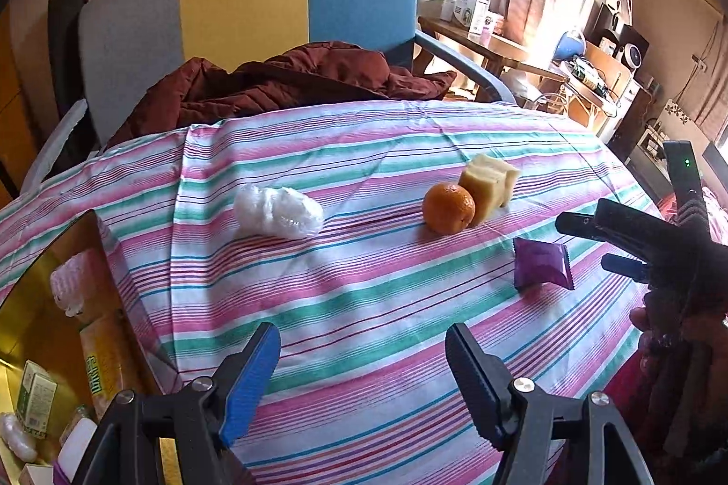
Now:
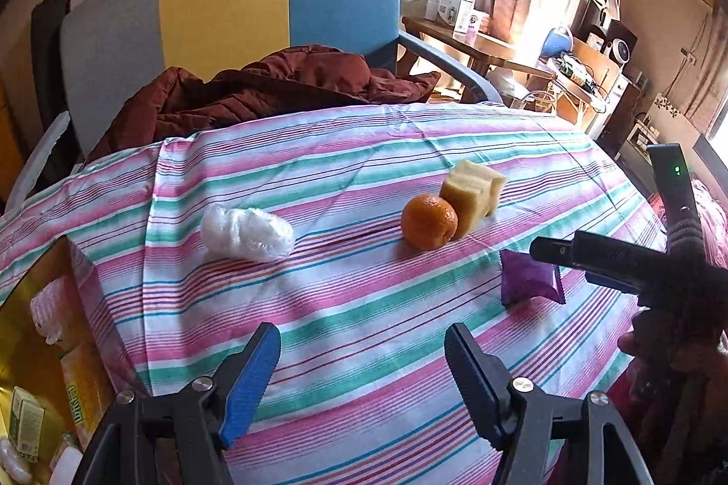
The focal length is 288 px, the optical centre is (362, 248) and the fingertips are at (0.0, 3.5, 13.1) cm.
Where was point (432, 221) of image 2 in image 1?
[452, 207]
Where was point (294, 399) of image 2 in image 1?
[319, 368]
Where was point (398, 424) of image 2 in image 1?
[420, 395]
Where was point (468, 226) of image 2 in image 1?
[484, 215]
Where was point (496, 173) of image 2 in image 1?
[510, 166]
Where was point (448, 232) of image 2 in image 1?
[466, 217]
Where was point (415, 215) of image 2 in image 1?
[436, 201]
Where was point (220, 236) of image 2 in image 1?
[253, 213]
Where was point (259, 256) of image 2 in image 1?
[290, 233]
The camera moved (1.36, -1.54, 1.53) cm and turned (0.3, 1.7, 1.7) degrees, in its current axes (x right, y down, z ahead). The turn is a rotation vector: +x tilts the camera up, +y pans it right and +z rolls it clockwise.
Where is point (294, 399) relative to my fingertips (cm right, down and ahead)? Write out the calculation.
Match in image 1: (319, 368)
Lens distortion: too large to triangulate
Estimated depth ~ 16.8 cm
Right of the camera ~ -4.5 cm
Down from the camera ~ 10.0 cm
Offset = (right, down, depth) - fingertips = (-4.5, 10.0, 16.8) - (0.0, 3.5, 13.1) = (-4.5, 6.5, 3.7) cm
Is that point where the fingertips would close? no
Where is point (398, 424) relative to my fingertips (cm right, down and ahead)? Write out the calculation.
Match in image 1: (420, 395)
Lens distortion: too large to triangulate
Estimated depth ~ 16.7 cm
Right of the camera ~ 2.5 cm
Down from the camera ~ 11.8 cm
Offset = (right, down, depth) - fingertips = (2.5, 11.8, 16.7) - (0.0, 3.5, 13.1) = (2.5, 8.3, 3.6) cm
Is that point where the fingertips would close? no
